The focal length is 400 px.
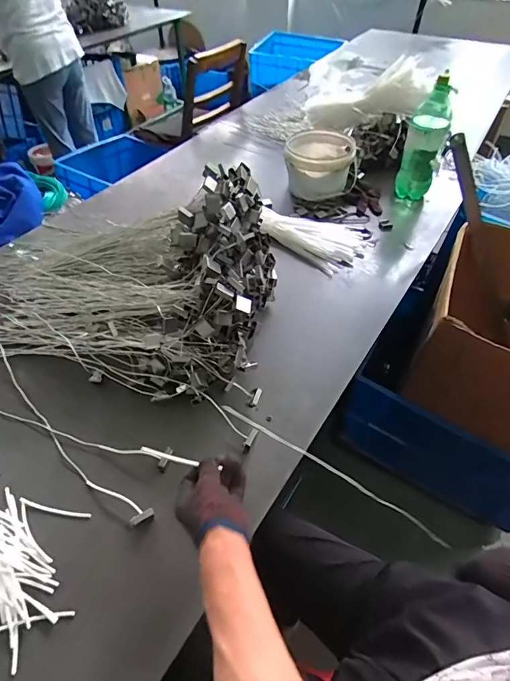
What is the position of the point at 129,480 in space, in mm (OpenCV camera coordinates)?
(-210, 233, 670)

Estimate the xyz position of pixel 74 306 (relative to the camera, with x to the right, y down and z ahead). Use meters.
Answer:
(-0.394, -0.074, 0.879)

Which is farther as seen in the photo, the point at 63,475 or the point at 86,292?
the point at 86,292

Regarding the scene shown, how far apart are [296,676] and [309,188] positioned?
1178 mm

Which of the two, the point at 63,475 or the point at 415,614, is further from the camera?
the point at 63,475

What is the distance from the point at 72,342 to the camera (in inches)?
31.44

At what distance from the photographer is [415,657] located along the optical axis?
45.0cm

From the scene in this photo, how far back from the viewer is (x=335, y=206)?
4.095 ft

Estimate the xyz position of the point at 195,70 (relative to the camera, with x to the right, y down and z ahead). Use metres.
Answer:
(-0.247, -1.123, 1.672)

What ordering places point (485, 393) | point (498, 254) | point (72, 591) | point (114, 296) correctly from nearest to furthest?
1. point (72, 591)
2. point (114, 296)
3. point (485, 393)
4. point (498, 254)

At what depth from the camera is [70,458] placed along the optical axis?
0.691 metres

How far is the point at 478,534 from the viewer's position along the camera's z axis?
1412 millimetres

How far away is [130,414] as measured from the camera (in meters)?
0.750

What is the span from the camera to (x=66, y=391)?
0.778 metres

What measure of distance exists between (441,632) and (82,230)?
47.43 inches

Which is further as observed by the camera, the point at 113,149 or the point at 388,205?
the point at 113,149

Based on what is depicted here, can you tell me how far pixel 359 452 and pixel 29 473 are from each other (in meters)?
1.130

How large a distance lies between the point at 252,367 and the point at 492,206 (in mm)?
1028

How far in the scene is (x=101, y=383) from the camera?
0.792 m

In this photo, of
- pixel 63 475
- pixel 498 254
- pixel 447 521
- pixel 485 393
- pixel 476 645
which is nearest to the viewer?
pixel 476 645

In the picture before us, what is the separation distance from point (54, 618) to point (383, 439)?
1073 mm

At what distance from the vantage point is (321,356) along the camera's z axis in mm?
889

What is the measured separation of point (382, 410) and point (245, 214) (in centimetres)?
73.1
